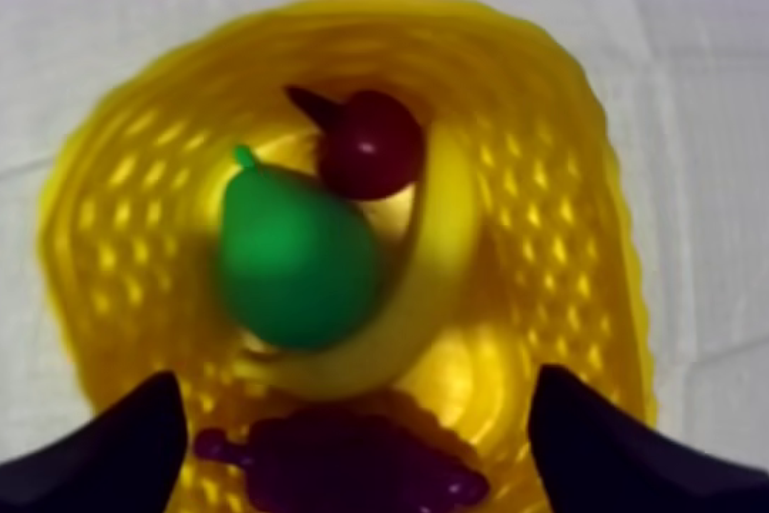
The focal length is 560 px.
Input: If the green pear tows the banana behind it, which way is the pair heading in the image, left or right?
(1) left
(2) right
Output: 1
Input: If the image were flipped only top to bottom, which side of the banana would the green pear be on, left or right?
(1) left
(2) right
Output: 1
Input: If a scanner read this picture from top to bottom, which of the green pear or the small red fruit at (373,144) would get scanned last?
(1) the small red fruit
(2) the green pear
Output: 2
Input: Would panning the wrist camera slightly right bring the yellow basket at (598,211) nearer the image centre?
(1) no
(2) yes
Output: 2
